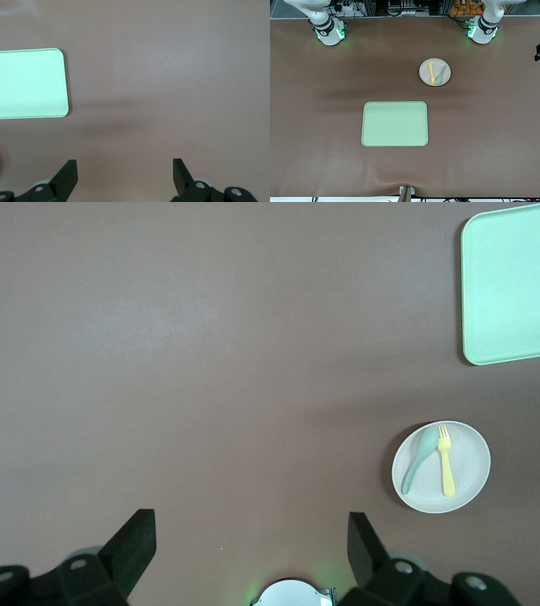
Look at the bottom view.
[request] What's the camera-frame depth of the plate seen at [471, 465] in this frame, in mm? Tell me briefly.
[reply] Estimated at 668 mm.
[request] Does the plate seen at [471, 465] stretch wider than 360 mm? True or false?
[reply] False.
